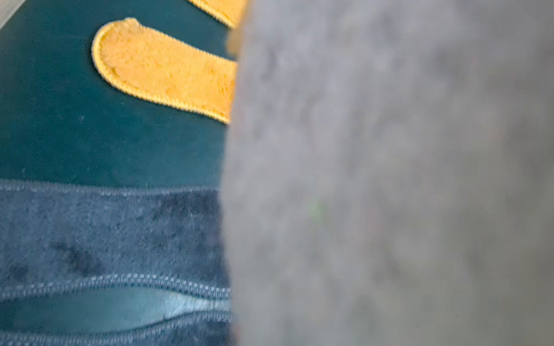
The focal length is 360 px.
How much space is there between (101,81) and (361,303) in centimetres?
26.4

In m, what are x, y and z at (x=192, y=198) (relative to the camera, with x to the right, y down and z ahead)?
(-0.063, 0.017, 0.305)

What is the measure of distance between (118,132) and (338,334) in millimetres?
247

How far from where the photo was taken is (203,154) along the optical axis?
0.323 metres

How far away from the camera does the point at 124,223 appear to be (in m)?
0.271

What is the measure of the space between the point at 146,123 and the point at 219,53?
101 mm

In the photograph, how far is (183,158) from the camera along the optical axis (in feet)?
1.021

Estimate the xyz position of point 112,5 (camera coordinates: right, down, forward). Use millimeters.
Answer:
(-127, -127, 304)

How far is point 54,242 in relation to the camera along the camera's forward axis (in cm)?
24.7

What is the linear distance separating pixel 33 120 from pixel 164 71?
92 mm

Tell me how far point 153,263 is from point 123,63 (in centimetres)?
14.0

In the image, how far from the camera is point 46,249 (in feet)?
0.803

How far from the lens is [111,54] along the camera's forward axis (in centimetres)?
29.1

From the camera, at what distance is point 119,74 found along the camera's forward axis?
0.290 metres

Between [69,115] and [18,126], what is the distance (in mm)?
27

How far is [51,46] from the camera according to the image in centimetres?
27.2

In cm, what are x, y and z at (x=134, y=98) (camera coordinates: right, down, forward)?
(-10.6, -5.6, 29.8)

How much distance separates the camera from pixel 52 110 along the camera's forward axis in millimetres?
265
